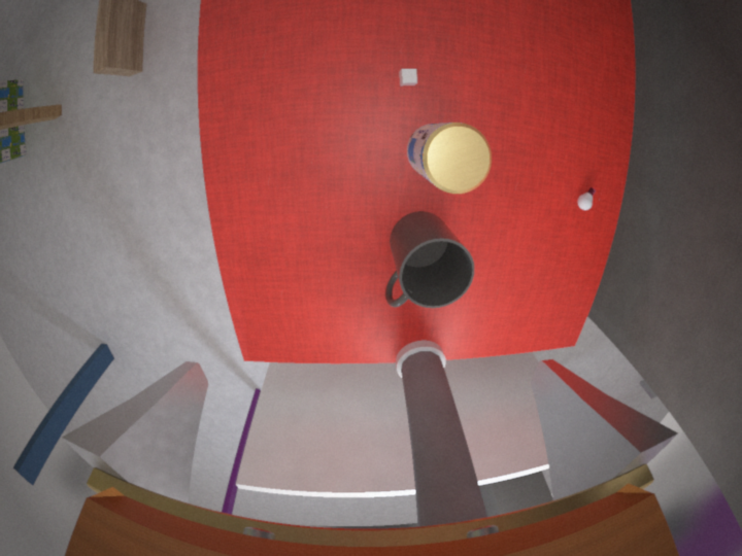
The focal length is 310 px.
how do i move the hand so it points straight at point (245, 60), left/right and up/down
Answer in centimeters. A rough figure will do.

left: 16, then up: 16

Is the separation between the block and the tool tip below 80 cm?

yep

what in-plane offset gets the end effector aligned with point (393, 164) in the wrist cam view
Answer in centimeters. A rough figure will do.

right: 3, then up: 1

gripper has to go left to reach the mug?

nope

